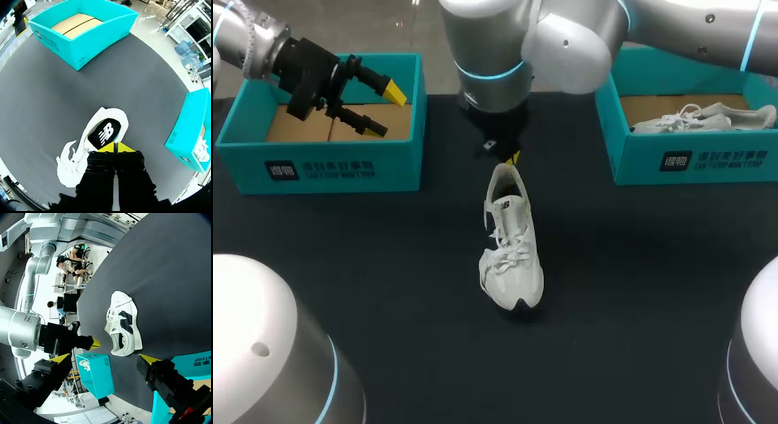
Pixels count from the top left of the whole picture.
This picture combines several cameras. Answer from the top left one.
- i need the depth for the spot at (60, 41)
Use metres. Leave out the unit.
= 0.167
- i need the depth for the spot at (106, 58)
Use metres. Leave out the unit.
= 0.302
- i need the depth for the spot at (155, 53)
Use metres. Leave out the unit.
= 0.341
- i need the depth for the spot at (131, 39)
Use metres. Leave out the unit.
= 0.333
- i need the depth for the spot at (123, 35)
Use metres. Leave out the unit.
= 0.312
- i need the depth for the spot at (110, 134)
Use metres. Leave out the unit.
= 0.219
